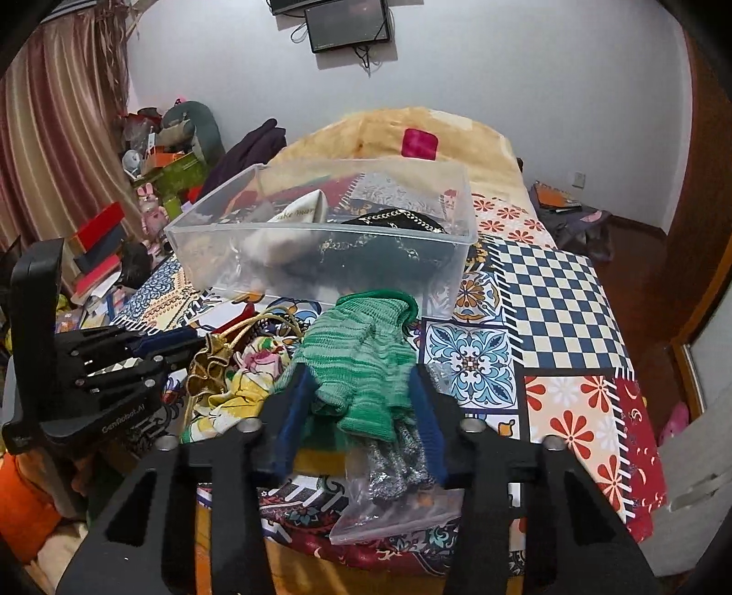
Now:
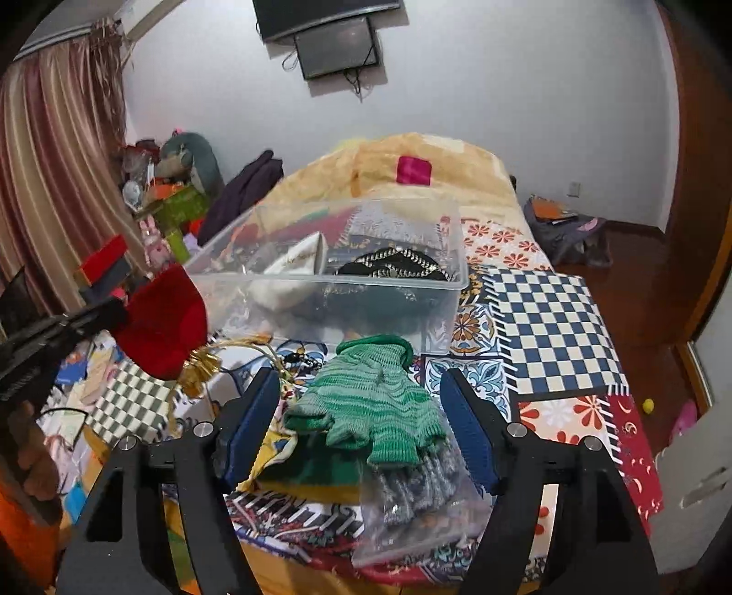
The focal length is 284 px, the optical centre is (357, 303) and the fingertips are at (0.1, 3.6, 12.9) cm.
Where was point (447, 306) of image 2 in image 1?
[451, 270]
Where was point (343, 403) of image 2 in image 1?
[324, 366]
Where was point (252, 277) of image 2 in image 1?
[245, 227]
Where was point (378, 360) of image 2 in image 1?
[372, 314]
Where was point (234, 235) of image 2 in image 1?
[232, 201]
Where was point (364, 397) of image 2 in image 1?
[345, 356]
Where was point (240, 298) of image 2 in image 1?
[233, 254]
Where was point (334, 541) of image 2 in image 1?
[318, 519]
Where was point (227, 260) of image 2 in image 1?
[222, 217]
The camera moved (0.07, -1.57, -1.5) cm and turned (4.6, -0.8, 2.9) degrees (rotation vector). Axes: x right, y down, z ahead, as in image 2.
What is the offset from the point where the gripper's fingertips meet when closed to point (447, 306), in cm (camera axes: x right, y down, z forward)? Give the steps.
Same point in image 1: (451, 270)
Lens distortion: too large to triangulate
Depth by eye ≈ 18.2 cm
Right of the camera ≈ 6.0 cm
Down from the camera ≈ 0.2 cm
From the fingertips = (right, down, depth) - fingertips = (6.0, 0.2, 18.2) - (0.1, 3.6, 12.9) = (5.9, -3.4, 5.3) cm
If I closed now, would that point be between the fingertips? no
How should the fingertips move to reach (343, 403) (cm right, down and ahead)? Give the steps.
Same point in image 1: (324, 366)
Lens distortion: too large to triangulate
Depth by eye ≈ 13.6 cm
Right of the camera ≈ -0.7 cm
Down from the camera ≈ 5.0 cm
From the fingertips = (right, down, depth) - fingertips = (-0.7, 5.0, 13.6) - (0.1, 3.6, 12.9) = (-0.8, 1.4, 0.7) cm
If I closed now, would that point be between the fingertips? maybe
